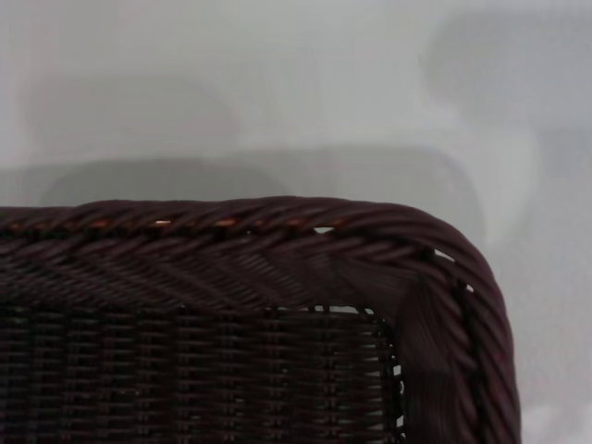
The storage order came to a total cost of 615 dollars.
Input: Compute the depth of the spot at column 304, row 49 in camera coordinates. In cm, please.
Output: I'd estimate 30.3 cm.
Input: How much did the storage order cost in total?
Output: The storage order cost 615 dollars in total.
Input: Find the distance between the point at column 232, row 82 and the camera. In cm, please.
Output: It's 30.3 cm away.
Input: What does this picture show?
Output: It shows the corner of a dark brown woven basket against a pale, plain surface.
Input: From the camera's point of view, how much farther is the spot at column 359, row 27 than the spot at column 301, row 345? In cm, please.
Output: I'd say 4.1 cm.
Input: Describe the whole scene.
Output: A dark brown woven basket with a braided rim and a rounded corner fills the lower part of the view, and no items can be seen in the visible part of it. Around it is a pale grey-white surface with soft shadows, and the picture is slightly blurry.
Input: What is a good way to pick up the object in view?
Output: Grip it firmly by its thick braided rim and lift gently so the weave isn't strained.
